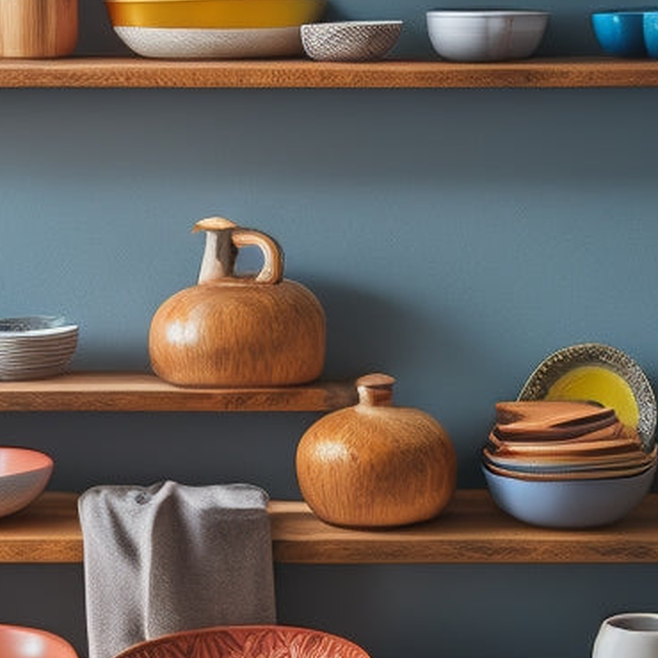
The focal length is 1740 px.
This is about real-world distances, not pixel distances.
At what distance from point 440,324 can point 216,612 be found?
55 centimetres

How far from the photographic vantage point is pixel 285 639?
2430 millimetres

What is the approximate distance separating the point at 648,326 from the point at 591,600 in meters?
0.44

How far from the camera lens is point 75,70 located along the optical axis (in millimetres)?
2415

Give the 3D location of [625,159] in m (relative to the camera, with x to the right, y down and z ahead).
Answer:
(0.45, -0.26, 2.60)

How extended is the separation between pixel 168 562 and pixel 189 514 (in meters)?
0.07

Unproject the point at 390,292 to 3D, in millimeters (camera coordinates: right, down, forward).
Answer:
(94, -56, 2654)

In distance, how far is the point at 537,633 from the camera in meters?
2.72

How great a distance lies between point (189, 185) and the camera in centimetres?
265

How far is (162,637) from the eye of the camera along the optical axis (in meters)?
2.40

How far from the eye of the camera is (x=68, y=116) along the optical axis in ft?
8.67

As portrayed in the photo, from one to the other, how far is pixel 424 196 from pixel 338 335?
0.25 m

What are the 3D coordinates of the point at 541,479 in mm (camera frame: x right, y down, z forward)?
(300, 212, 2447)

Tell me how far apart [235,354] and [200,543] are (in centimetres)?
27

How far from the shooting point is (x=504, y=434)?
2489 mm

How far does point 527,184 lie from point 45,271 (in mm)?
747

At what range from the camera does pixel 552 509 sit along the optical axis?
245 cm

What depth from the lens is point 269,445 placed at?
2712 millimetres
